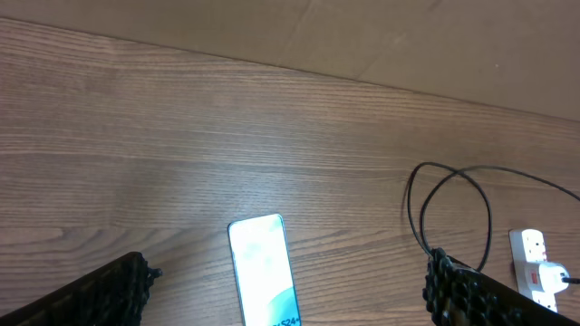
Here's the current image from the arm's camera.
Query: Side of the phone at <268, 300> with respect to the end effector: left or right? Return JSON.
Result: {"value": "left"}
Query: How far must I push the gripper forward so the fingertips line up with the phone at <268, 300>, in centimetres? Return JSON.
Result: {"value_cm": 19.8}
